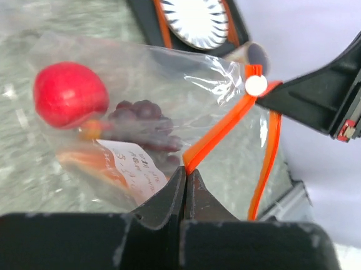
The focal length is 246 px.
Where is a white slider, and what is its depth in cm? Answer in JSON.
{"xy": [255, 84], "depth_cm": 24.7}
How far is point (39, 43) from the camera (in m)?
0.39
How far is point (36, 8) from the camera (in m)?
0.40
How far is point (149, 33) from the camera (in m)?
0.52
